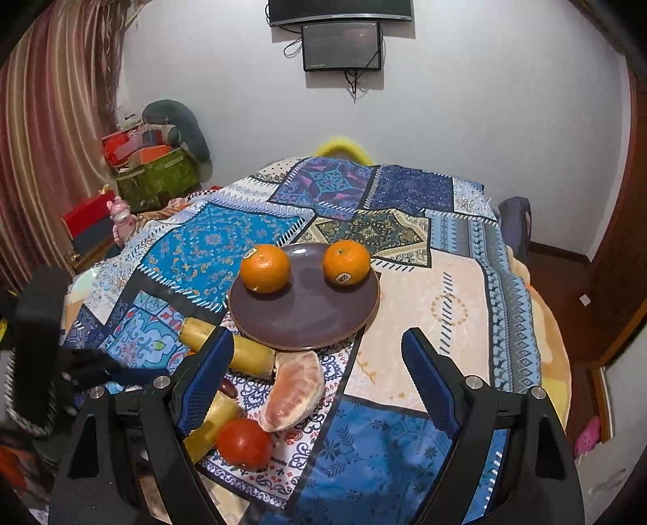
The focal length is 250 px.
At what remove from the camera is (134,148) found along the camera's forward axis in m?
1.124

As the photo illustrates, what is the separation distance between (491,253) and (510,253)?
53 millimetres

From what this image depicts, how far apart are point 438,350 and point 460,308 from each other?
7.6 cm

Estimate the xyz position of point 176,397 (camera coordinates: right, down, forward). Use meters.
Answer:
(-0.045, 0.042, 0.064)

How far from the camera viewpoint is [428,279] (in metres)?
0.336

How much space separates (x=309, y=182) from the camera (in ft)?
1.909

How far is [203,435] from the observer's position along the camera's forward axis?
16.4 centimetres

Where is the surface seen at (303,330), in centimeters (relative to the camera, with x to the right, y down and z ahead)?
(-1.4, 7.2, 28.4)

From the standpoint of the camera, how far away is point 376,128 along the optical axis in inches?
46.05

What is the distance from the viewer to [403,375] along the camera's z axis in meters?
0.236

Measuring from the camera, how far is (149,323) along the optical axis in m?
0.285

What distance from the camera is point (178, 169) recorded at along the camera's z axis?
1.346m

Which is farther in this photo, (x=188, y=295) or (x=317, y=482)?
(x=188, y=295)

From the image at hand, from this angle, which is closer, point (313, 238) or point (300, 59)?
point (313, 238)

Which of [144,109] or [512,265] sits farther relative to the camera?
[144,109]

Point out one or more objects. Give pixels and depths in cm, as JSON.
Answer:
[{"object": "red tomato", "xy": [245, 444], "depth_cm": 15.3}, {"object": "big patchwork cloth", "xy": [210, 242], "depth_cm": 41.9}, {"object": "pink pomelo wedge", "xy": [293, 394], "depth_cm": 19.3}, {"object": "round brown plate", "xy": [299, 319], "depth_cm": 29.8}]

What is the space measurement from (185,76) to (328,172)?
1.447 metres

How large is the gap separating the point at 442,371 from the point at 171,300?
1.202ft
